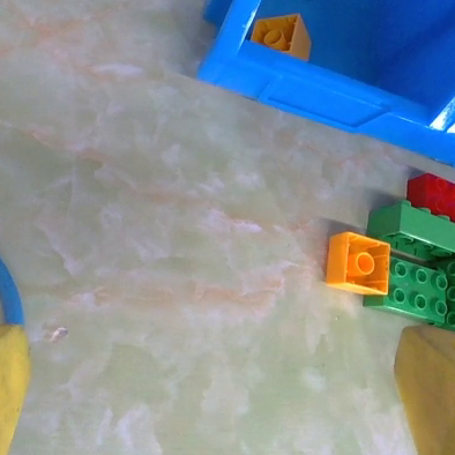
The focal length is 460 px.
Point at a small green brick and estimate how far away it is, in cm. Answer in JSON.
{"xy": [416, 297], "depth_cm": 27.6}
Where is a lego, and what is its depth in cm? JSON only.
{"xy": [357, 256], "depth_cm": 27.3}
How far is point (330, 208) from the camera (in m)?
0.301
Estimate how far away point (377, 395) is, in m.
0.274
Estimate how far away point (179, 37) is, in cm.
29.9
